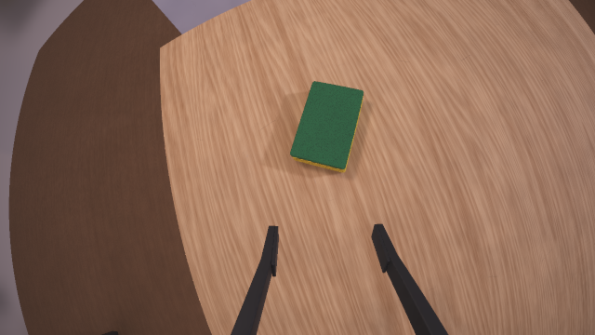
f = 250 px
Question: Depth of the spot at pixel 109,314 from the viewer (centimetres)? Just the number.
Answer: 121.1

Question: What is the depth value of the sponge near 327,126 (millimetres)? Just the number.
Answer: 307

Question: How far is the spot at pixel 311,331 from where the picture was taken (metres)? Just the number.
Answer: 0.280

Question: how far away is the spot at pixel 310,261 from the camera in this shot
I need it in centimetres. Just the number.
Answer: 30.2

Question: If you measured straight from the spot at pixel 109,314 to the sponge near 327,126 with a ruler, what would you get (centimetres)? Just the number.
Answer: 198.6

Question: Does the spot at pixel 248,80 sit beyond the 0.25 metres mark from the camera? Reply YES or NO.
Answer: YES

